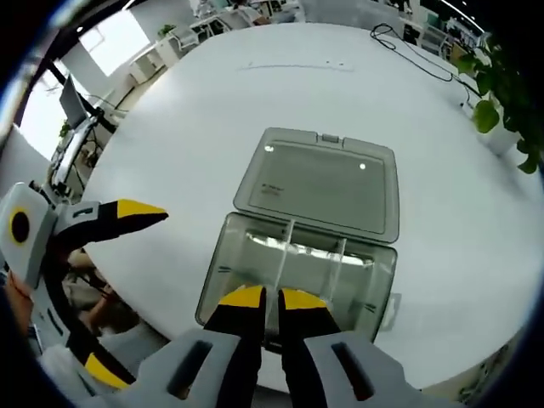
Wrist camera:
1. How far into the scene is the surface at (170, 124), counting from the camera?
31.8 cm
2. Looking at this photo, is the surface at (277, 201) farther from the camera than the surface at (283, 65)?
no
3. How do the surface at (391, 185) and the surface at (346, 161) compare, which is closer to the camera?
the surface at (391, 185)
